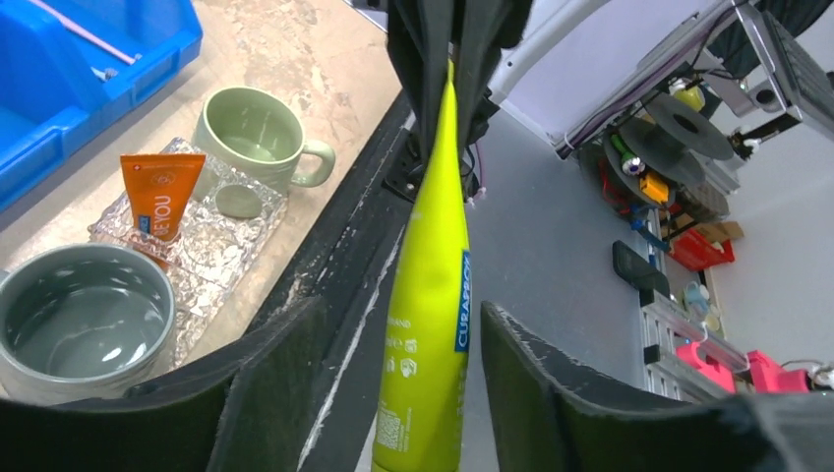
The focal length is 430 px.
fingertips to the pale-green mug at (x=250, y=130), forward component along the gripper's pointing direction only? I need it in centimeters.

29.3 centimeters

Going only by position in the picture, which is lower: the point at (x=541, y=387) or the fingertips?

the point at (x=541, y=387)

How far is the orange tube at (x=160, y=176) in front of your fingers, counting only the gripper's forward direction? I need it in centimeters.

12.7 centimeters

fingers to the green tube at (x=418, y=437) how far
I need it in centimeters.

4.2 centimeters

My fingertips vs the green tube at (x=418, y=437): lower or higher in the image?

higher

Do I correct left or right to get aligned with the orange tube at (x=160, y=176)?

left

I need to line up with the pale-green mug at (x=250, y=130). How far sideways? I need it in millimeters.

left by 171 millimeters

